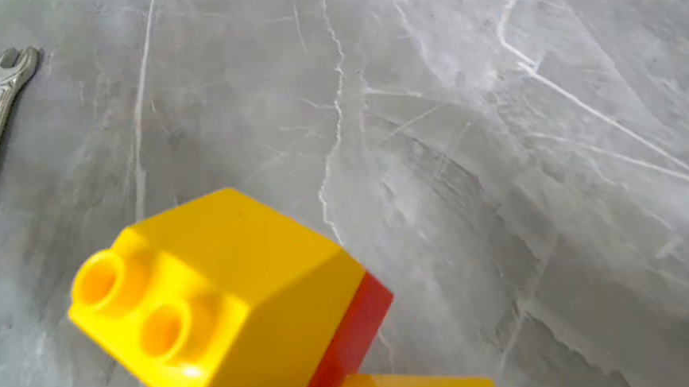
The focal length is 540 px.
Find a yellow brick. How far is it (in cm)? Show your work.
Position in the image: (218, 292)
Edges: (110, 248), (319, 361)
Size in the image = √((319 - 110)² + (361 - 248)²) = 238 px
Real size ≈ 3.9 cm
Depth = focal length × real size / size in the image = 540 × 3.9 / 238 = 8.8 cm
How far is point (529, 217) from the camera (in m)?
0.21
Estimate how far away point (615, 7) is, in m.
0.24
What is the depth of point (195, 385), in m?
0.08
